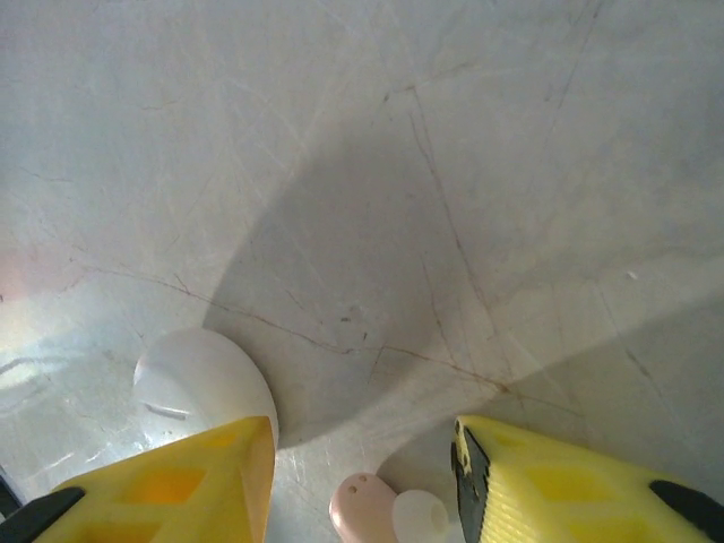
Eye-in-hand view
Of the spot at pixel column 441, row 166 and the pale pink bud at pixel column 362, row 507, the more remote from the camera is the pale pink bud at pixel column 362, row 507.
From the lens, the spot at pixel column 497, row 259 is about 79 mm away.
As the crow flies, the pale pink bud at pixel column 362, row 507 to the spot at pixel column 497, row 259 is 66 mm.
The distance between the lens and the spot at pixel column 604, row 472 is 66 mm.
